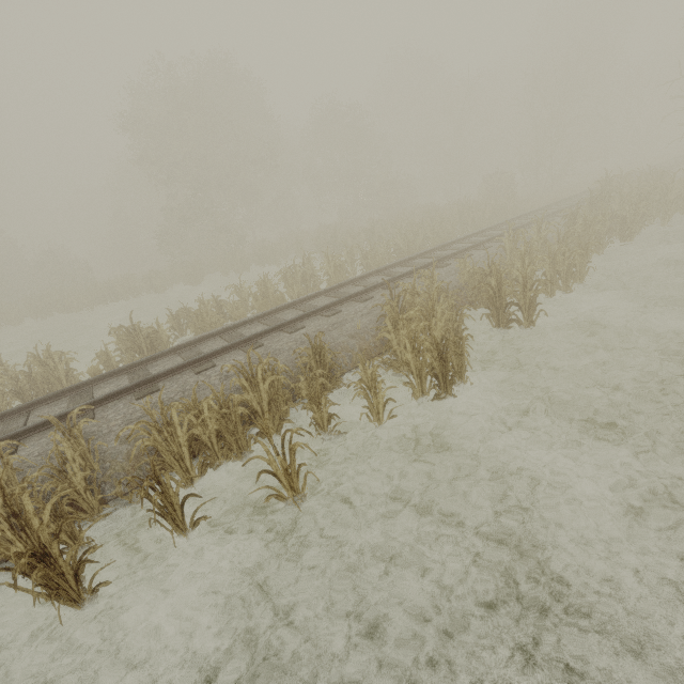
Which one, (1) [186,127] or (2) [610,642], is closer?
(2) [610,642]

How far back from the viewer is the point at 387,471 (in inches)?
209

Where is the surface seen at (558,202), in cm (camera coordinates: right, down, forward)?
(1225, -789, 1936)

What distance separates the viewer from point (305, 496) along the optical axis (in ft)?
17.1

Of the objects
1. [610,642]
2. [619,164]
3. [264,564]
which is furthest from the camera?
[619,164]

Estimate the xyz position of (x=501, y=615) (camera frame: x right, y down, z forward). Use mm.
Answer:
(1549, 2648, 3316)

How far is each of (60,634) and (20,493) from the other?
5.71 ft

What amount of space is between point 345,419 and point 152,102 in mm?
33474

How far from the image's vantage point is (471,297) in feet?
30.5

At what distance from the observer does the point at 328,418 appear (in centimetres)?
580

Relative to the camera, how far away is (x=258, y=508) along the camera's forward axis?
17.0 ft

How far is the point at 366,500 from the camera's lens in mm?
4895

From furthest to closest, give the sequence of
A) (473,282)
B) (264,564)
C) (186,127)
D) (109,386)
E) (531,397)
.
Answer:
(186,127) > (473,282) > (109,386) > (531,397) > (264,564)

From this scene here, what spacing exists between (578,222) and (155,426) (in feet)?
45.6

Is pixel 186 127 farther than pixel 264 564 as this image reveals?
Yes

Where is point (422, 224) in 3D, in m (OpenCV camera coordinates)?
(4.35, -6.31, 18.45)

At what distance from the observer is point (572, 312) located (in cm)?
884

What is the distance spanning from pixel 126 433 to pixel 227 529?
2.76m

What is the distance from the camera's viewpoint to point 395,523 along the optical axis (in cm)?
446

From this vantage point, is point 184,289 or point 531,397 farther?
point 184,289

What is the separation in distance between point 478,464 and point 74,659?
5402 millimetres

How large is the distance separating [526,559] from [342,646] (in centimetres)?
213
